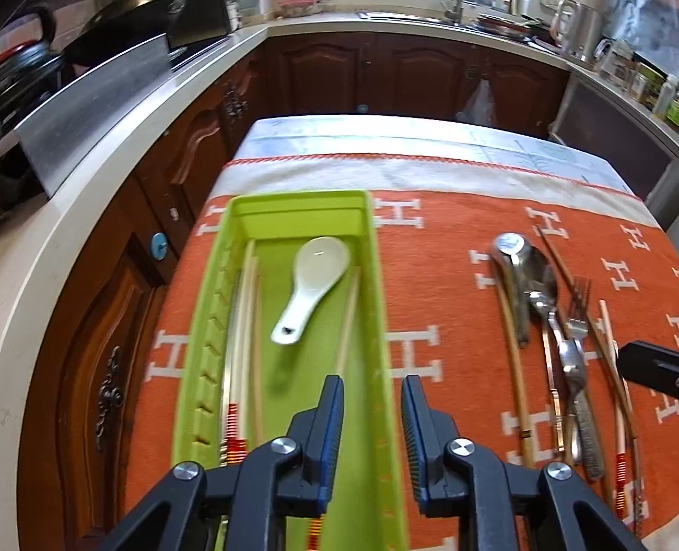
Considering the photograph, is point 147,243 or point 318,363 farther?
point 147,243

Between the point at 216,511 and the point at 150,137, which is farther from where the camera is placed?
the point at 150,137

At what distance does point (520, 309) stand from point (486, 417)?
0.303 ft

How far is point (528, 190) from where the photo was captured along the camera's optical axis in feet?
1.12

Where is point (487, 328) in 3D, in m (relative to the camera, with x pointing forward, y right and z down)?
(0.227, 0.113, 0.040)

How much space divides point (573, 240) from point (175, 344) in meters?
0.41

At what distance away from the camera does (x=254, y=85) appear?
80.5 cm

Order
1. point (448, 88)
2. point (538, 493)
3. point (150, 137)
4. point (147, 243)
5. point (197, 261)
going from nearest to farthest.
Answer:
1. point (538, 493)
2. point (197, 261)
3. point (150, 137)
4. point (147, 243)
5. point (448, 88)

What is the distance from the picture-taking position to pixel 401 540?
108 millimetres

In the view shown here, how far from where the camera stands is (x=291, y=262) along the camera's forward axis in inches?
10.58

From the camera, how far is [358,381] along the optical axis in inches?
8.02

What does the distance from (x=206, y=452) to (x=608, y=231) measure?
48.2cm

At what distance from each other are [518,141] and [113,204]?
0.58m

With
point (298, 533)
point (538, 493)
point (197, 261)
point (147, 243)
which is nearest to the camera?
point (538, 493)

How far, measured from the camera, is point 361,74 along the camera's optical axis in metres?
0.94

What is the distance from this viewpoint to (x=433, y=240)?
286 mm

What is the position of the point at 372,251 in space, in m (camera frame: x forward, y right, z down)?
(0.216, 0.022, -0.016)

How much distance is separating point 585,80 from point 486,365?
116.6 centimetres

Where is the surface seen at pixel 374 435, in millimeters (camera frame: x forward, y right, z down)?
(174, 20, 96)

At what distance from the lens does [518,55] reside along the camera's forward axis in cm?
81.1

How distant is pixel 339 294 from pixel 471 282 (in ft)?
0.37

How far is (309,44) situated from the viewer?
0.85 metres

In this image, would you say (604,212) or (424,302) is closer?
(424,302)
